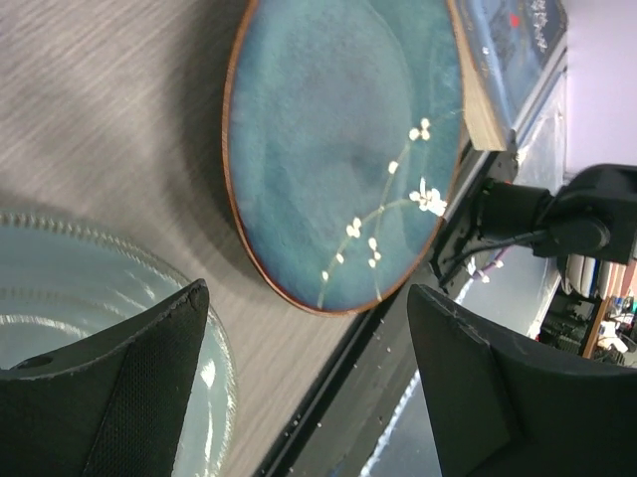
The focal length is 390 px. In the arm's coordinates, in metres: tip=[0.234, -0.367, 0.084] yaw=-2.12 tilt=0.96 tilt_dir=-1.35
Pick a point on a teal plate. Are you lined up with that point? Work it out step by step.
Teal plate: pixel (343, 104)
Spot straight below the gripper: (210, 250)
Gap right in the image ≈ 0.099 m
Gap up in the image ≈ 0.074 m
Image right, in the arm's axes = (cos(yaw), sin(yaw)) = (cos(-2.12), sin(-2.12)) = (-0.522, -0.853)
Image up, in the arm's axes = (-sin(yaw), cos(yaw)) = (0.853, -0.522)
Move = gap right · image right + gap up · image up = 0.099 · (-0.522, -0.853) + 0.074 · (0.853, -0.522) = (0.011, -0.123) m
Goal = tip + move = (0.234, -0.367) + (0.011, -0.123) = (0.245, -0.490) m
Distance to move = √(0.011² + (-0.123)²) = 0.123 m
Lined up (within 0.02 m)? 0.123 ≥ 0.02, so no
